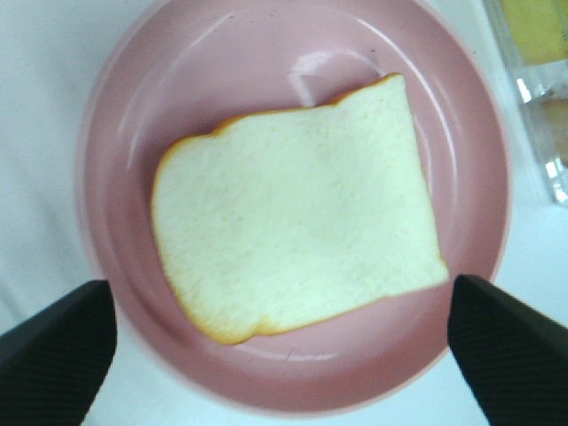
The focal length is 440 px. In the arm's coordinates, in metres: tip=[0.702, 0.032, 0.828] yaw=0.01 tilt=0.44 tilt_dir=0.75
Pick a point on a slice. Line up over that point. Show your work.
Slice: pixel (293, 216)
Where the gripper would land: (223, 255)
Gap right in the picture ≈ 0.031 m
Gap up in the picture ≈ 0.016 m
Picture right, in the arm's axes = (cos(yaw), sin(yaw)) = (cos(0.01), sin(0.01)) = (1.000, 0.010)
Picture up, in the arm's axes = (-sin(yaw), cos(yaw)) = (-0.010, 1.000)
Move = gap right × picture right + gap up × picture up = 0.031 × (1.000, 0.010) + 0.016 × (-0.010, 1.000) = (0.031, 0.016) m
New position = tip + move = (0.702, 0.032) + (0.031, 0.016) = (0.733, 0.048) m
Length of the move = √(0.031² + 0.016²) = 0.035 m
Lined up before the move (within 0.02 m)? 0.035 ≥ 0.02, so no
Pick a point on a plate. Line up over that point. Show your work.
Plate: pixel (196, 64)
Where the gripper would land: (223, 255)
Gap right in the picture ≈ -0.008 m
Gap up in the picture ≈ 0.084 m
Picture right, in the arm's axes = (cos(yaw), sin(yaw)) = (cos(0.01), sin(0.01)) = (1.000, 0.010)
Picture up, in the arm's axes = (-sin(yaw), cos(yaw)) = (-0.010, 1.000)
Move = gap right × picture right + gap up × picture up = -0.008 × (1.000, 0.010) + 0.084 × (-0.010, 1.000) = (-0.009, 0.084) m
New position = tip + move = (0.702, 0.032) + (-0.009, 0.084) = (0.693, 0.116) m
Length of the move = √((-0.009)² + 0.084²) = 0.084 m
Lined up before the move (within 0.02 m)? 0.084 ≥ 0.02, so no
